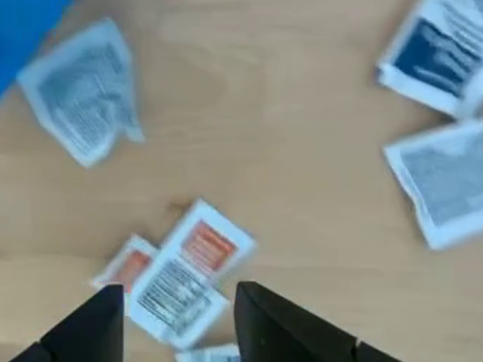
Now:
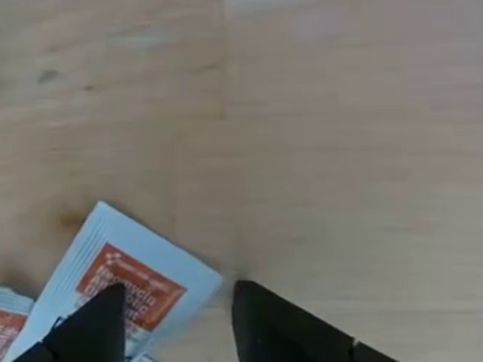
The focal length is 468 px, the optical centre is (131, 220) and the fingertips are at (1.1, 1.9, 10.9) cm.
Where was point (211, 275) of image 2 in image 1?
[250, 242]
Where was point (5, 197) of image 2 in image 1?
[148, 191]
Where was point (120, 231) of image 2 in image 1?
[208, 215]
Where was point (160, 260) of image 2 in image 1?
[226, 232]
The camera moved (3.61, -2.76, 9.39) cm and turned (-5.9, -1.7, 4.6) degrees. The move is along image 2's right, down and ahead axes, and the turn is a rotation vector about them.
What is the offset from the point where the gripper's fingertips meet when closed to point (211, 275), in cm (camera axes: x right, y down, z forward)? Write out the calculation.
In image 1: (250, 242)
Lens distortion: small
Without the rotation = (250, 242) rotated by (5.9, 1.7, -4.6) degrees = (265, 184)
Disparity in y = 184 - 275 = -91 px
Pixels from centre = 184 - 220 = -36 px
Depth = (focal length * move down - pixels from centre * move ahead) / disparity = (468 * (-2.76) - (-36) * 9.39) / (-91) = (-1291.68 - (-338.04)) / (-91) = -953.64 / (-91) = 10.5 cm
Right of the camera = (x - centre x) * depth / focal length = (211 - 131) * 10.5 / 468 = 1.8 cm
Down from the camera = (y - centre y) * depth / focal length = (275 - 220) * 10.5 / 468 = 1.2 cm
Offset = (right, down, depth) - fingertips = (1.8, 1.2, 10.5) - (1.1, 1.9, 10.9) = (0.7, -0.7, -0.4) cm
If I closed now, would that point be between the fingertips? yes
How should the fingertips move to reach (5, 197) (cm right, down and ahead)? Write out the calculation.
In image 1: (148, 191)
Lens distortion: small
Without the rotation = (148, 191) rotated by (5.9, 1.7, -4.6) degrees = (158, 140)
Disparity in x = 158 - 5 = 153 px
Pixels from centre = 158 - 131 = 27 px
Depth = (focal length * move right - pixels from centre * move ahead) / disparity = (468 * 3.61 - 27 * 9.39) / 153 = (1689.48 - 253.53) / 153 = 1435.95 / 153 = 9.4 cm
Right of the camera = (x - centre x) * depth / focal length = (5 - 131) * 9.4 / 468 = -2.5 cm
Down from the camera = (y - centre y) * depth / focal length = (197 - 220) * 9.4 / 468 = -0.5 cm
Offset = (right, down, depth) - fingertips = (-2.5, -0.5, 9.4) - (1.1, 1.9, 10.9) = (-3.6, -2.4, -1.5) cm
If I closed now, would that point be between the fingertips? no
